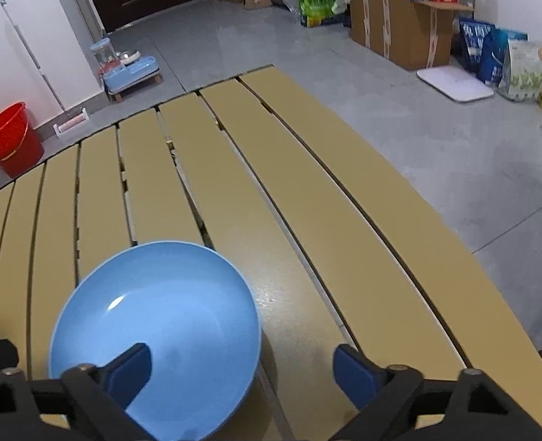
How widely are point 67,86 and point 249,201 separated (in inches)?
66.42

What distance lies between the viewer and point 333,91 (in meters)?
1.34

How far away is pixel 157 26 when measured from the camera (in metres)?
2.71

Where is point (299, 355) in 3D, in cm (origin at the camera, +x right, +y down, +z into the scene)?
(1.7, 7.8, 18.8)

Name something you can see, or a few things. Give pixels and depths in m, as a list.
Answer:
- blue plate [170, 318]: 0.207 m
- slatted worktop [289, 194]: 0.274 m

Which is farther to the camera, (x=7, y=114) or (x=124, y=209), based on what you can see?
(x=7, y=114)

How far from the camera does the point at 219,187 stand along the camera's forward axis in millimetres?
292

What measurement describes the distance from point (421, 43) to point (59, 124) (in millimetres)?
1833

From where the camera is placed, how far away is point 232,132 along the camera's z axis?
345 mm

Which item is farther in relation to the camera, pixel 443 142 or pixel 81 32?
pixel 81 32

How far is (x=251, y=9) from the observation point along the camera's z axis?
2501mm

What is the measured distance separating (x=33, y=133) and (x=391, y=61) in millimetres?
1809

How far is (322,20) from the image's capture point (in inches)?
76.14

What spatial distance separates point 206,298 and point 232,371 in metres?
0.05

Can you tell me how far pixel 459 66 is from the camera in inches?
56.17

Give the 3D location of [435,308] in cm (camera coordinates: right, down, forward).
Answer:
(10.6, 5.2, 19.5)

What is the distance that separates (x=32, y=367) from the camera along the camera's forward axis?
199 millimetres

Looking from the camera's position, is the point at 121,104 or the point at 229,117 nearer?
the point at 229,117
